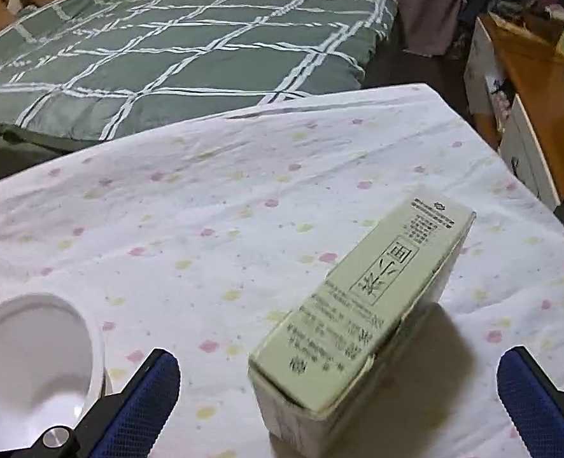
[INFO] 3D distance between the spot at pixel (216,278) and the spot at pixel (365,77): 911 mm
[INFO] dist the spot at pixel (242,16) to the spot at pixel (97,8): 1076 mm
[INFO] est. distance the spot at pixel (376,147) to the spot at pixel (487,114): 1360 mm
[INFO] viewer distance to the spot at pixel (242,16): 1301 mm
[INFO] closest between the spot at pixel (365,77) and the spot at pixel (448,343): the spot at pixel (448,343)
